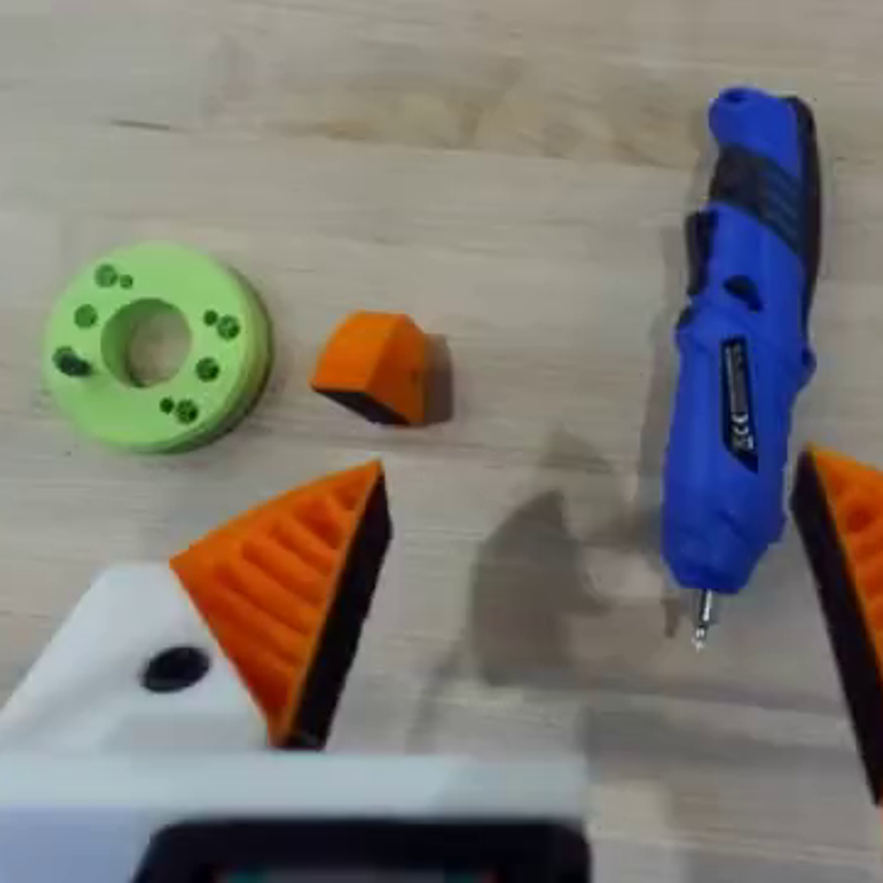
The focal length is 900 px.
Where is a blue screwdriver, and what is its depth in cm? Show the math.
Position in the image: (754, 234)
Endpoints: (723, 594), (766, 95)
Span in the image = √((766 − 723)² + (594 − 95)²) = 501 px
Actual span ≈ 20.1 cm
Distance = focal length × actual span ÷ span in the image = 900 × 20.1 ÷ 501 = 36.1 cm
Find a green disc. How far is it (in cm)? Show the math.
Position in the image: (172, 415)
Endpoints: (45, 347), (268, 347)
Span in the image = 268 − 45 = 223 px
Actual span ≈ 9.1 cm
Distance = focal length × actual span ÷ span in the image = 900 × 9.1 ÷ 223 = 36.7 cm
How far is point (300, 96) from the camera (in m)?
0.408
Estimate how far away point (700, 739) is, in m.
0.365
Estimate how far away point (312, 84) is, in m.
0.409
